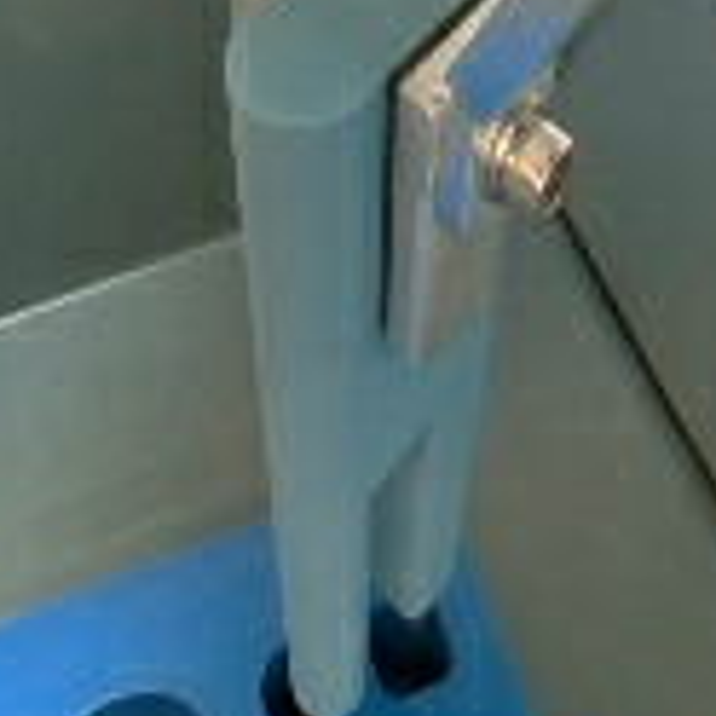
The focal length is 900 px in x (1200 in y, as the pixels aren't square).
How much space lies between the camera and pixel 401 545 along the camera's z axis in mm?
210

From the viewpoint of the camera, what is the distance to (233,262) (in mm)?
390

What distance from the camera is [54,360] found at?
36.0 cm

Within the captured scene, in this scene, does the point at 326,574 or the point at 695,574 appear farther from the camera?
the point at 695,574

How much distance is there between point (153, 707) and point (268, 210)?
164 mm

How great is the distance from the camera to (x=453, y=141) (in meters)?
0.118

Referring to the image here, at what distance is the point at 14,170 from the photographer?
34.5cm

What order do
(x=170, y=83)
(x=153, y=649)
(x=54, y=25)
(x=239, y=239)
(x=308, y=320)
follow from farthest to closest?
(x=239, y=239) → (x=170, y=83) → (x=54, y=25) → (x=153, y=649) → (x=308, y=320)

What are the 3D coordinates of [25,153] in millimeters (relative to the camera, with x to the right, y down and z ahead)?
(-127, -59, 343)

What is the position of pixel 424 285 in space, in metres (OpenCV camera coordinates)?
(0.010, -0.008, 0.134)

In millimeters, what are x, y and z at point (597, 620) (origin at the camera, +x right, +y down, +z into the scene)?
(85, 71, 321)

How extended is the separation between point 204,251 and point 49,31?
97 millimetres

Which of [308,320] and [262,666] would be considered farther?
[262,666]

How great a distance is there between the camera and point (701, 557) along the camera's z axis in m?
0.336

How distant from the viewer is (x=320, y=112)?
115mm

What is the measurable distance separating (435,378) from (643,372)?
0.230 m

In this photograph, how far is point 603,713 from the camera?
30.5 cm

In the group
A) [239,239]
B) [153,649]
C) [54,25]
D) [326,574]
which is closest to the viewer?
[326,574]

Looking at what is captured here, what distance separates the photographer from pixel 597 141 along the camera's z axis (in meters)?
0.399

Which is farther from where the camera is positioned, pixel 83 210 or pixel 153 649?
pixel 83 210

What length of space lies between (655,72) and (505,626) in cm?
18.5

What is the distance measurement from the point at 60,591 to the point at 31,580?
1.2 cm

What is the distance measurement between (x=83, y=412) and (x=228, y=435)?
57mm
